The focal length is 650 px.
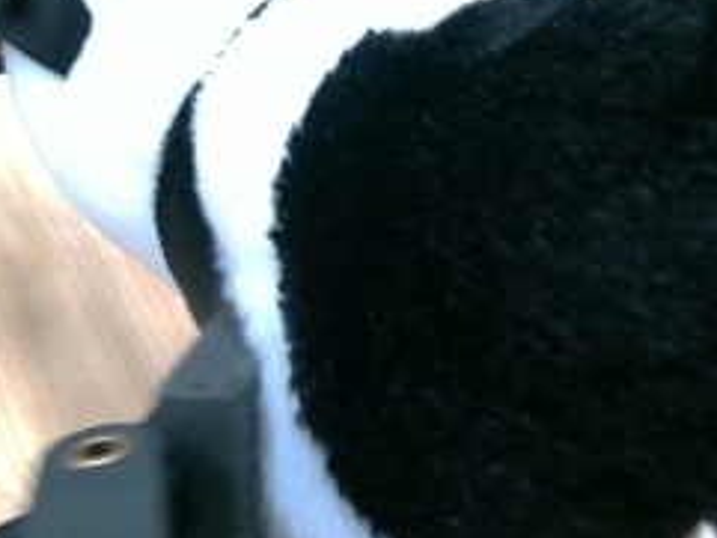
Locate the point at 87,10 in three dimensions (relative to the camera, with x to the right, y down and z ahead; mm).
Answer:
(-57, -55, 144)

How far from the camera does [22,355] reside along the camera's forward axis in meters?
0.269

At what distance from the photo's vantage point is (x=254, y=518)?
7.4 centimetres

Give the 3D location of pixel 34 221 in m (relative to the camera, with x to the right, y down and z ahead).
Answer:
(-0.159, -0.023, 0.336)

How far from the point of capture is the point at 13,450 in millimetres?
237

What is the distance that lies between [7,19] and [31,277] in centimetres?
17.7

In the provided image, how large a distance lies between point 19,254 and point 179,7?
9.11 inches

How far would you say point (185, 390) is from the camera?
0.071 m

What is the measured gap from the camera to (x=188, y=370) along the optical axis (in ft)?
0.247

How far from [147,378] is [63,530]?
0.211 m

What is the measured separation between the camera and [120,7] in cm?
13.6

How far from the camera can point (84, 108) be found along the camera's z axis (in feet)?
0.485

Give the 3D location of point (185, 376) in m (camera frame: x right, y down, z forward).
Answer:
(-0.019, 0.012, 0.074)

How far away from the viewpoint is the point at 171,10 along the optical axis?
127 millimetres

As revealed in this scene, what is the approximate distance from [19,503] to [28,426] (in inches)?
1.25

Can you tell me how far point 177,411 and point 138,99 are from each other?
0.282 feet

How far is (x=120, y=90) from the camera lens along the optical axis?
13.9 cm
